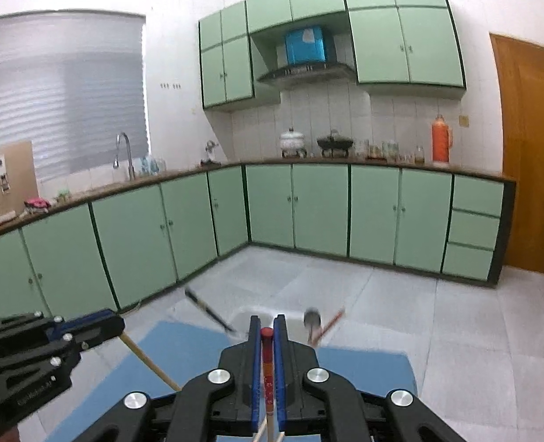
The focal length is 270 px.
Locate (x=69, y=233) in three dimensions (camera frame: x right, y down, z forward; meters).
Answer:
(-1.076, 0.031, 1.156)

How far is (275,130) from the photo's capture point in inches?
106.43

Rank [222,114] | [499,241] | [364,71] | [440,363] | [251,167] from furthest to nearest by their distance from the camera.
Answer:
[222,114] → [251,167] → [364,71] → [499,241] → [440,363]

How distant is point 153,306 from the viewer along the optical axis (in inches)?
61.99

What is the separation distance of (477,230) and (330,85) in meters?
1.75

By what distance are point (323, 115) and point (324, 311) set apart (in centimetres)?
178.0

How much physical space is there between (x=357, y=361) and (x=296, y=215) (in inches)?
69.76

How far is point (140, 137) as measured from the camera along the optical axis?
6.603 ft

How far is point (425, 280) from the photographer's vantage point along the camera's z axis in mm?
1677

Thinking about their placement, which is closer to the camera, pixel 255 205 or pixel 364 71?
pixel 364 71

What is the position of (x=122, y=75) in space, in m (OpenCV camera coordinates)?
(-1.201, -1.242, 1.760)

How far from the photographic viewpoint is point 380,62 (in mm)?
1579

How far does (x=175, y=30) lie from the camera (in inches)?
81.70

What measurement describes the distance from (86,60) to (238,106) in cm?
158.4

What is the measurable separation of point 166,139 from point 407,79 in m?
2.02

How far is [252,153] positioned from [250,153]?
0.03 metres

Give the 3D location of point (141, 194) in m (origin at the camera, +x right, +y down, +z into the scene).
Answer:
(-0.796, -0.182, 1.522)

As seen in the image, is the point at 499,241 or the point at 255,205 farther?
the point at 255,205

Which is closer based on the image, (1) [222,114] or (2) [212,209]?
(2) [212,209]

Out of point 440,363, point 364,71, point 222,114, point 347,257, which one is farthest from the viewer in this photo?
point 222,114

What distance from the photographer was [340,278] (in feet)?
5.96

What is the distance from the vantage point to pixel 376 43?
1.54 metres

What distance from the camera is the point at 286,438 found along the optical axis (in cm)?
30.3
